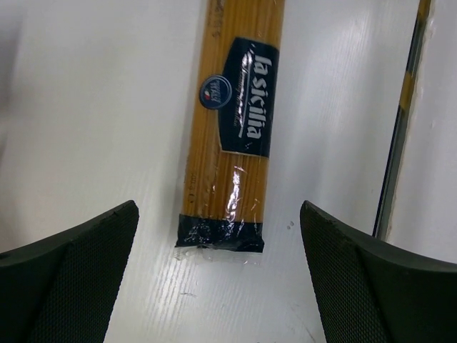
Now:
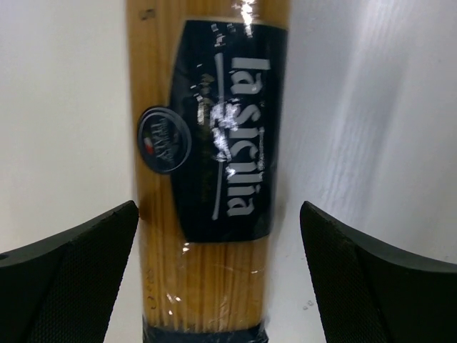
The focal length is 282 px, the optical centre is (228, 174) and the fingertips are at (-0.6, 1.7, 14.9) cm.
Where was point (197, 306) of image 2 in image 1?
[222, 197]
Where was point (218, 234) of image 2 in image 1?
[240, 147]
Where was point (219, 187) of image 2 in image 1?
[244, 118]
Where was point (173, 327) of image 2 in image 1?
[204, 214]
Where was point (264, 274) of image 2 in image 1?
[263, 185]
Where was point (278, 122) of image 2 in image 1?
[274, 94]
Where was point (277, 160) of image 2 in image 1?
[273, 115]
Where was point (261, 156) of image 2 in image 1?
[265, 107]
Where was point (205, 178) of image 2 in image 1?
[236, 112]
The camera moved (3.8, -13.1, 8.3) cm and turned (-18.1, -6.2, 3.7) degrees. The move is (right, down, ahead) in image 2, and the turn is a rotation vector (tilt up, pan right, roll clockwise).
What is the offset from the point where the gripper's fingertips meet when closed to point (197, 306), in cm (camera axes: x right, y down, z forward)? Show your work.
Same point in image 1: (222, 197)
Lens distortion: small
With the camera's turn undone = (222, 197) rotated by (18.1, 6.2, -3.7) degrees = (252, 106)
Shift in y = 106 - 306 = -200 px
Pixels from centre = 106 - 174 = -68 px
Depth = (focal length * move down - pixels from centre * move ahead) / shift = (282 * (-13.1) - (-68) * 8.3) / (-200) = (-3694.2 - (-564.4)) / (-200) = -3129.8 / (-200) = 15.6 cm
Right of the camera = (x - centre x) * depth / focal length = (197 - 228) * 15.6 / 282 = -1.7 cm
Down from the camera = (y - centre y) * depth / focal length = (306 - 174) * 15.6 / 282 = 7.3 cm
Offset = (right, down, depth) - fingertips = (-1.7, 7.3, 15.6) - (-0.6, 1.7, 14.9) = (-1.1, 5.6, 0.7) cm
If I closed now, would that point be between the fingertips? no
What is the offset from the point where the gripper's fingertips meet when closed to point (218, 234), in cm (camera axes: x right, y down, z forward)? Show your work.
Same point in image 1: (240, 147)
Lens distortion: small
With the camera's turn undone = (240, 147) rotated by (18.1, 6.2, -3.7) degrees = (268, 48)
Shift in y = 48 - 234 = -186 px
Pixels from centre = 48 - 174 = -126 px
Depth = (focal length * move down - pixels from centre * move ahead) / shift = (282 * (-13.1) - (-126) * 8.3) / (-186) = (-3694.2 - (-1045.8)) / (-186) = -2648.4 / (-186) = 14.2 cm
Right of the camera = (x - centre x) * depth / focal length = (218 - 228) * 14.2 / 282 = -0.5 cm
Down from the camera = (y - centre y) * depth / focal length = (234 - 174) * 14.2 / 282 = 3.0 cm
Offset = (right, down, depth) - fingertips = (-0.5, 3.0, 14.2) - (-0.6, 1.7, 14.9) = (0.1, 1.3, -0.7) cm
If I closed now, would that point be between the fingertips? yes
